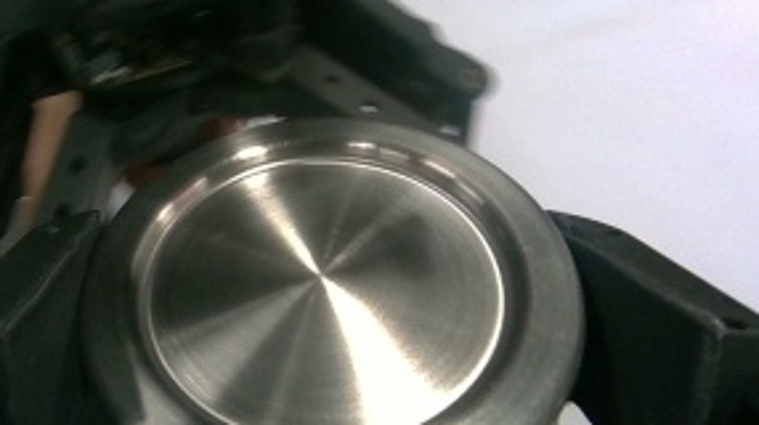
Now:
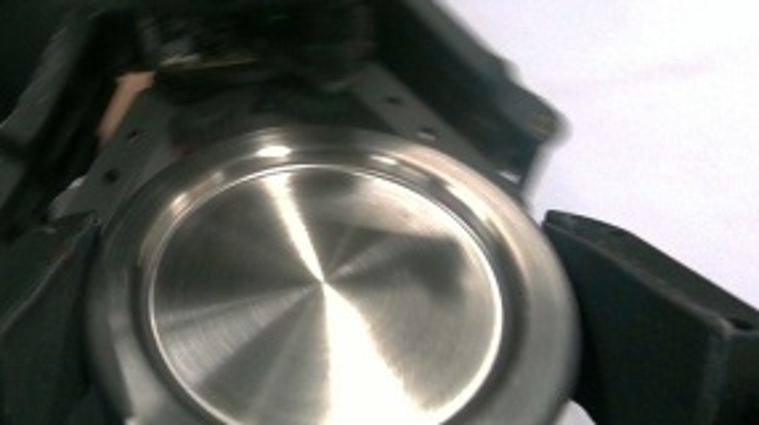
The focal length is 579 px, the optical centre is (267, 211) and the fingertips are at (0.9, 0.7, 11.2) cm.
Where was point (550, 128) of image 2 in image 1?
[481, 82]
